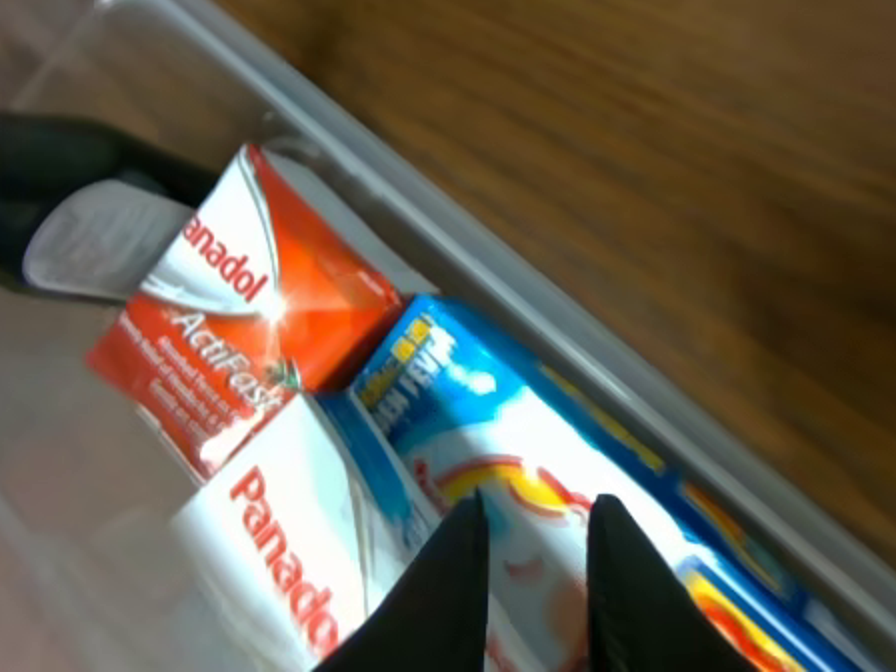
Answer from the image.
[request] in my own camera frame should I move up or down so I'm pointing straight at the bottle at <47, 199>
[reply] up
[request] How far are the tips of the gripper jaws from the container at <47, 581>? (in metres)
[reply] 0.231 m
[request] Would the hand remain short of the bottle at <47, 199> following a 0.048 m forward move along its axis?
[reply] yes
